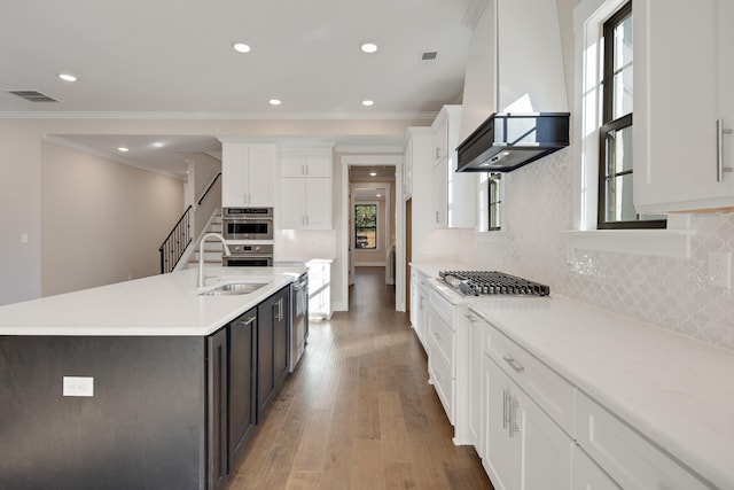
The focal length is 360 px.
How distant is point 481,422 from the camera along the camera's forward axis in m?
1.84

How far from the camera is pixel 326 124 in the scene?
16.8ft

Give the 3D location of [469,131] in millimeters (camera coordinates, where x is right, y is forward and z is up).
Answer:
(713, 2480, 789)

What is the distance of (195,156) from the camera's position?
23.9 ft

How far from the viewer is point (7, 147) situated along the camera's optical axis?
16.5ft

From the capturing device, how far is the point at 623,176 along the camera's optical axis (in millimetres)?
1730

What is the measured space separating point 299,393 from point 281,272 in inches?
44.1

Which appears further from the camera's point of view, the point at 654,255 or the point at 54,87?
the point at 54,87

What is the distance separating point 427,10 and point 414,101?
6.16ft

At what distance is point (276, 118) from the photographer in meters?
5.09

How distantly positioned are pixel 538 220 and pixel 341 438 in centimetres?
191

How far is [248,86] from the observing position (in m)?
4.13

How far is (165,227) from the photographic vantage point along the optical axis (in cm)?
895

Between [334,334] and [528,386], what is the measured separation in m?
3.50

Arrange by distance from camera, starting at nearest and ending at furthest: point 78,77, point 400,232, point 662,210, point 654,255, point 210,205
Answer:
point 662,210, point 654,255, point 78,77, point 400,232, point 210,205

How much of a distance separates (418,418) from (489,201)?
2.09 metres

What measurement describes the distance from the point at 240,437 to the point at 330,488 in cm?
54

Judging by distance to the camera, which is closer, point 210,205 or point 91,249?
point 91,249

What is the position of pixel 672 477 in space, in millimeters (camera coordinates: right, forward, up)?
(589, 688, -449)

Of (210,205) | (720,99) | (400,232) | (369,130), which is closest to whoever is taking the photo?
(720,99)

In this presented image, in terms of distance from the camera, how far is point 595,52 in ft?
6.02

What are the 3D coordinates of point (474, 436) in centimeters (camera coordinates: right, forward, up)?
(60, 199, -107)

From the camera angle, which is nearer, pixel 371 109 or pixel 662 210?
pixel 662 210
